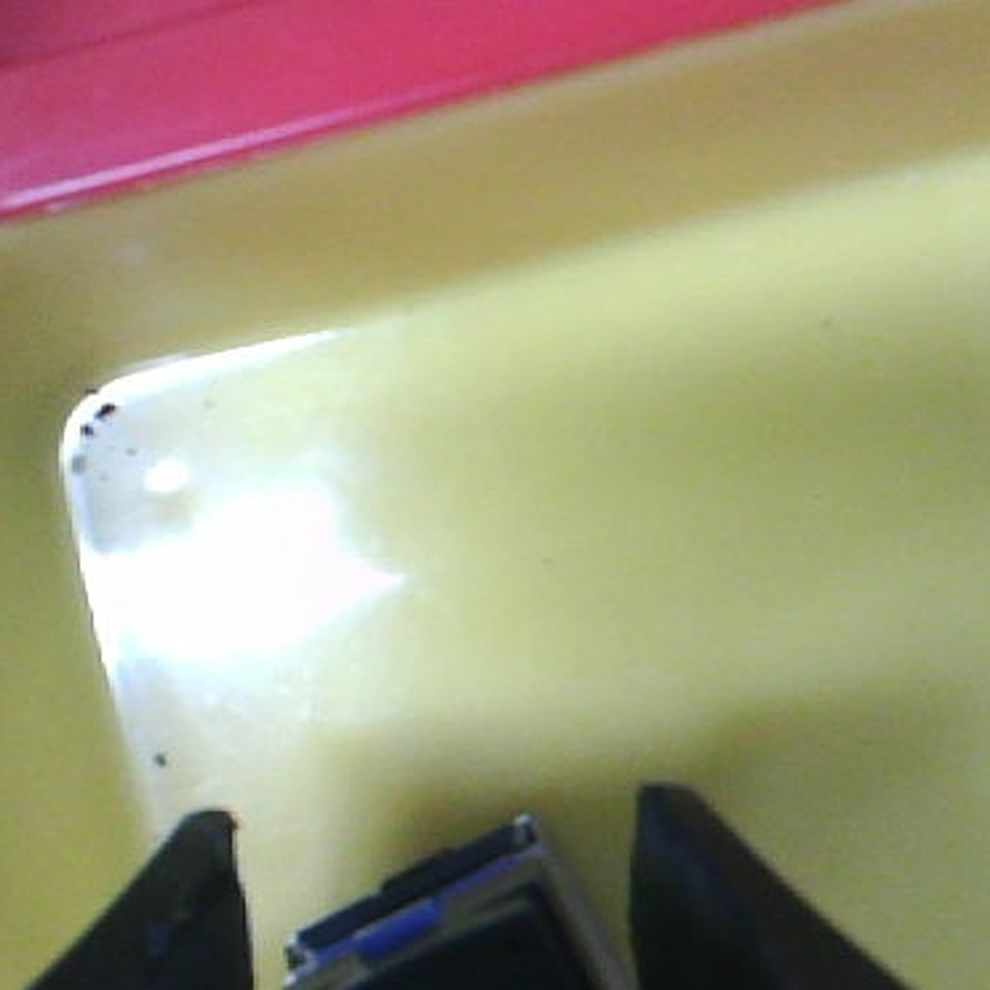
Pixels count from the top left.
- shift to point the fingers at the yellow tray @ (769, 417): 4 centimetres right; 3 centimetres up.
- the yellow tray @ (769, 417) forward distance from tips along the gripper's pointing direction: 5 centimetres.
